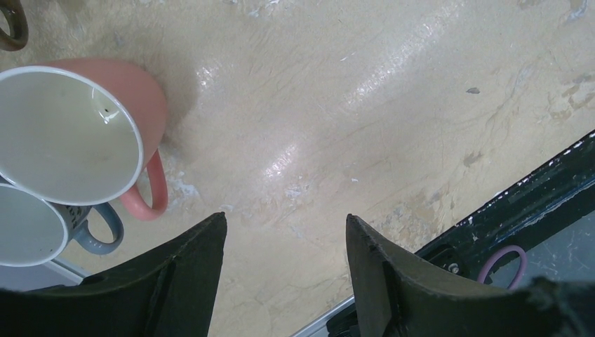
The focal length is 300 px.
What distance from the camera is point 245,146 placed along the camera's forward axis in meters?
0.289

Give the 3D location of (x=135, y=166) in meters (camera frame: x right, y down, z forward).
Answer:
(-0.104, -0.003, 0.187)

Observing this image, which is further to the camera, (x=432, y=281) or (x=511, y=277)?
(x=511, y=277)

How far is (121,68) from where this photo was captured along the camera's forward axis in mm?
203

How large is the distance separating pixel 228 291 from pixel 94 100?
25.1cm

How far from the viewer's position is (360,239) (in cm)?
11.4

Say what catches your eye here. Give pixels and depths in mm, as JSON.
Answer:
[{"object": "grey-blue mug", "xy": [28, 232], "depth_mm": 212}, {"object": "pink mug", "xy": [77, 130], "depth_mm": 216}]

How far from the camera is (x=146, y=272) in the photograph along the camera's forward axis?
3.09 inches

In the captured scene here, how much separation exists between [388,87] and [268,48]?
0.117 meters

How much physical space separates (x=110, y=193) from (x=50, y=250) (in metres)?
0.082

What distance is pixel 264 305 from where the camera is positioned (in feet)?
1.271

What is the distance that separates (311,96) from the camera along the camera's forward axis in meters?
0.277

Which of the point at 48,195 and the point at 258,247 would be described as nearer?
the point at 48,195

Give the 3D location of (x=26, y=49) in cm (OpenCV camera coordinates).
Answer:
(-21.2, -9.3, 23.0)

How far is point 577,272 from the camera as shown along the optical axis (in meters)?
0.437

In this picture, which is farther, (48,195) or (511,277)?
(511,277)

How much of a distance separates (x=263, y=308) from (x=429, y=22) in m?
0.372

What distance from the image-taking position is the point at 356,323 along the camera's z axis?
0.409 m
